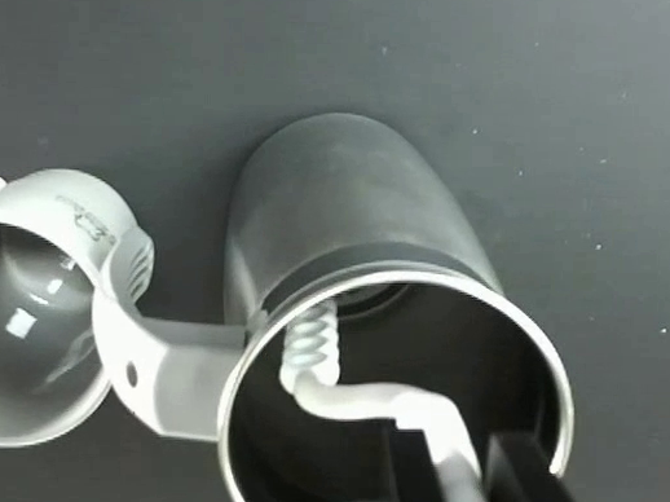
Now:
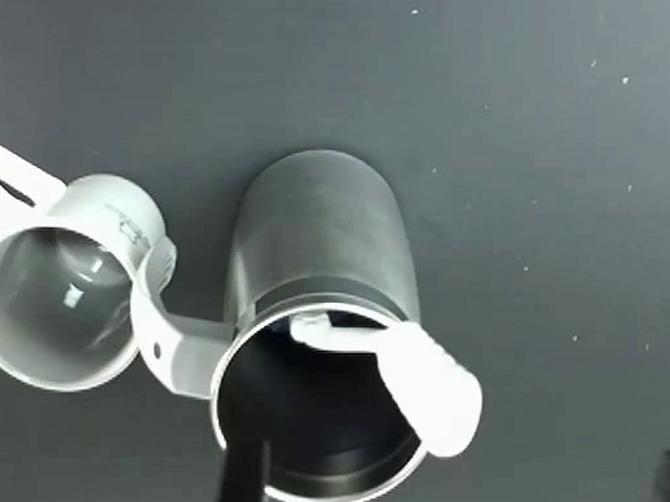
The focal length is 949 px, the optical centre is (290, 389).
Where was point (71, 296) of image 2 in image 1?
[19, 324]
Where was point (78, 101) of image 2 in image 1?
[16, 78]
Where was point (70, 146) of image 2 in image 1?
[11, 138]
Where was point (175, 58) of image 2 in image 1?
[135, 12]
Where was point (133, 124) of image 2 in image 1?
[89, 103]
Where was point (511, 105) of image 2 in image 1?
[567, 40]
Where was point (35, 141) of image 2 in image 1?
out of view
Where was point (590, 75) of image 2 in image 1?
out of view
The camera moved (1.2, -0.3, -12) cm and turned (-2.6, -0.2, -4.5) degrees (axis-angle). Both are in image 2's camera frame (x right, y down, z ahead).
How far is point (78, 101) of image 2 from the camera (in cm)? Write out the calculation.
Match in image 1: (16, 78)
Lens distortion: small
Without the rotation = (16, 78) rotated by (2.6, 0.2, 4.5) degrees = (42, 9)
Shift in y = 9 - 101 = -92 px
Pixels from centre = 9 - 389 = -380 px
Depth = (focal length * move down - pixels from centre * move ahead) / shift = (949 * (-0.3) - (-380) * (-12)) / (-92) = (-284.7 - 4560) / (-92) = -4844.7 / (-92) = 52.7 cm
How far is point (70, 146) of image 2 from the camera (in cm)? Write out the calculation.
Match in image 1: (11, 138)
Lens distortion: small
Without the rotation = (11, 138) rotated by (2.6, 0.2, 4.5) degrees = (33, 70)
Shift in y = 70 - 146 = -76 px
Pixels from centre = 70 - 389 = -319 px
Depth = (focal length * move down - pixels from centre * move ahead) / shift = (949 * (-0.3) - (-319) * (-12)) / (-76) = (-284.7 - 3828) / (-76) = -4112.7 / (-76) = 54.1 cm
